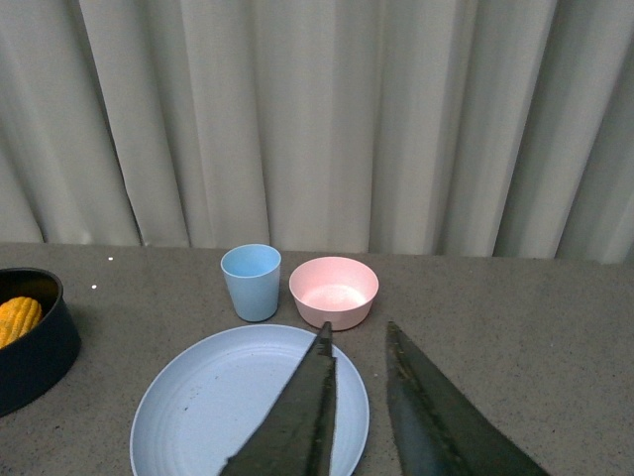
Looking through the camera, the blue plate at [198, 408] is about 402 millimetres away.
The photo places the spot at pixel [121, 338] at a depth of 500 millimetres.
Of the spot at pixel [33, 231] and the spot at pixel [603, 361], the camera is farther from the spot at pixel [33, 231].
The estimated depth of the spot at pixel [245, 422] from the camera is 390 millimetres.
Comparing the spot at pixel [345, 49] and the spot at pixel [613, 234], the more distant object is the spot at pixel [613, 234].
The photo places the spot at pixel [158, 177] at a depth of 609 millimetres.
